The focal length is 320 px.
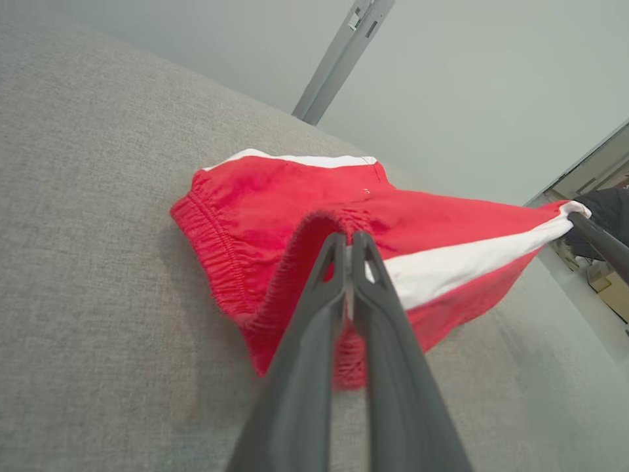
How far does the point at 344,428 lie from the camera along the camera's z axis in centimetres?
18.8

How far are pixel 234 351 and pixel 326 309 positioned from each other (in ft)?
0.415

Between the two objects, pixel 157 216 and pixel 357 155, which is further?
pixel 357 155

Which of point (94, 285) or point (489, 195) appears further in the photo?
point (489, 195)

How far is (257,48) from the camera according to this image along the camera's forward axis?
635 millimetres

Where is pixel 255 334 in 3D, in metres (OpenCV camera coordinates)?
(-0.029, 0.049, 0.167)

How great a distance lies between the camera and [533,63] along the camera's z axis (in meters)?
0.783

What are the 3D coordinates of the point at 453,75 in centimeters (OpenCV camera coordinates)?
(35.0, -40.6, 76.1)

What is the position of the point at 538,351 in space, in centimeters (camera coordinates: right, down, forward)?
(26.9, 13.8, 36.3)

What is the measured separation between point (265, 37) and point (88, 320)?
2.088 ft

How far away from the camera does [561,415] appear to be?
0.313 m

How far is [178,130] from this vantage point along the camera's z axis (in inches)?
10.77

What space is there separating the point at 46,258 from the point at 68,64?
191mm

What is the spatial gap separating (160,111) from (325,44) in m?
0.503

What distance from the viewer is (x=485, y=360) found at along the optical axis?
29.3 cm

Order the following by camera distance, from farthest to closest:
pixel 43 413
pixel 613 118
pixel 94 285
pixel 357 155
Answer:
pixel 613 118 > pixel 357 155 > pixel 94 285 > pixel 43 413

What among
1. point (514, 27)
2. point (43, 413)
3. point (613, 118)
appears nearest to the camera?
point (43, 413)

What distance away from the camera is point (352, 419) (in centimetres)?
19.5

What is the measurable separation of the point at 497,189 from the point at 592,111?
1.247 ft

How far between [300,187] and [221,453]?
191mm

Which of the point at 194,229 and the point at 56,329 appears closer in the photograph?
the point at 56,329

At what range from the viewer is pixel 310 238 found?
12.8cm

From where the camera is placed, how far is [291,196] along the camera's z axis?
10.33 inches
